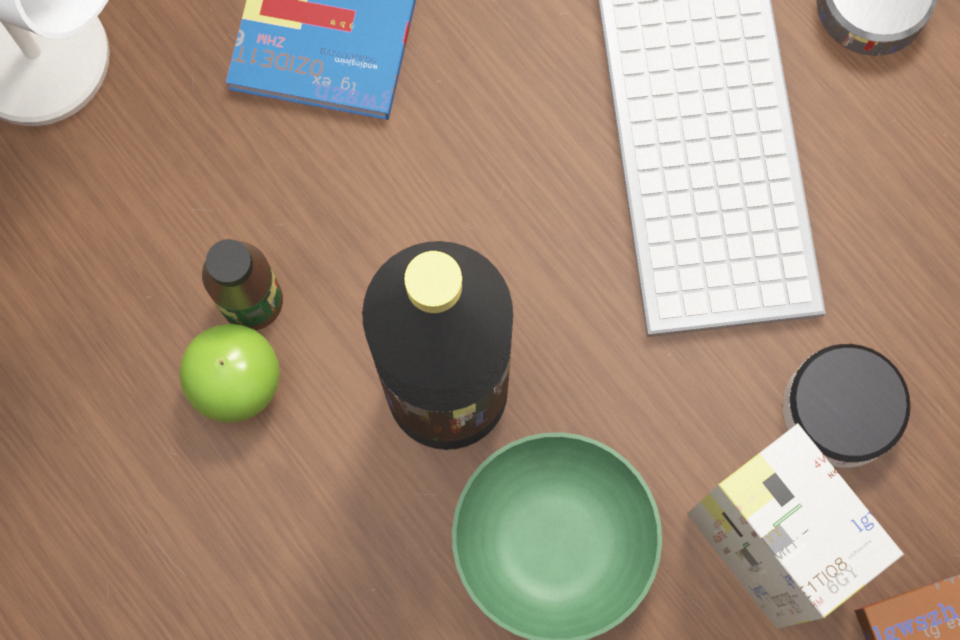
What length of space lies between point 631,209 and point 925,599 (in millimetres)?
344

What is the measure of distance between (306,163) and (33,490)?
1.019 ft

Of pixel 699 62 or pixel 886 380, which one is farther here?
pixel 699 62

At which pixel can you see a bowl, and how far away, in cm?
(556,537), 110.2 cm

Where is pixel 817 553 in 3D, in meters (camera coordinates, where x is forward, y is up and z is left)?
(0.945, -0.142, -0.205)

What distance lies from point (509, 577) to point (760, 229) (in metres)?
0.31

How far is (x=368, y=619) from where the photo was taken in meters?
1.09

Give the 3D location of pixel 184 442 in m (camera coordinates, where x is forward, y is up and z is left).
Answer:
(1.123, -0.088, 0.213)

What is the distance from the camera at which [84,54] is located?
117.8 cm

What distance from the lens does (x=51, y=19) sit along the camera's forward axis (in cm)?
86.4

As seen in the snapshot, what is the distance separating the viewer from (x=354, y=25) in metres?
1.18

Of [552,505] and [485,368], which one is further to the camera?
[552,505]

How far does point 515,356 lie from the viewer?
113.7 centimetres

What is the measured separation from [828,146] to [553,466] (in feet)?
1.06

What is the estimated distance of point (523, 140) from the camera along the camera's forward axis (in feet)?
3.86

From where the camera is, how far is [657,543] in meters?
1.07

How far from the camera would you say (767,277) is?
1.13m

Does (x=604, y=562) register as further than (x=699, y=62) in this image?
No
